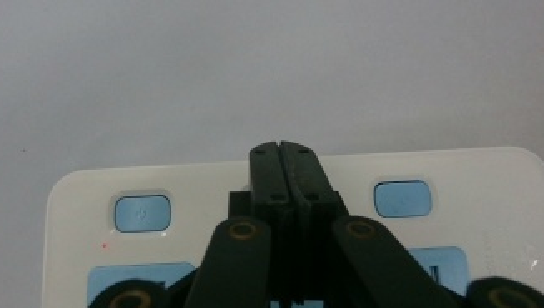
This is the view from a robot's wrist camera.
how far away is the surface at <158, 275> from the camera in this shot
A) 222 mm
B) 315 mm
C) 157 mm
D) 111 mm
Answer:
D)
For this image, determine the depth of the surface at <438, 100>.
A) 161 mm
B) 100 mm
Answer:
A)
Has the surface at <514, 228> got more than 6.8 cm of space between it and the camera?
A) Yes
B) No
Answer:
A)
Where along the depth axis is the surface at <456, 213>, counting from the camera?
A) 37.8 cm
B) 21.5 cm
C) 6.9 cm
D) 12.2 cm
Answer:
D)
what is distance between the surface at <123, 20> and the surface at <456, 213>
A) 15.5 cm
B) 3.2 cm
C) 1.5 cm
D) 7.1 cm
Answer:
A)
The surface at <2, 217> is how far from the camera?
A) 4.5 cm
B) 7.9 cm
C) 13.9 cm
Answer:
C)
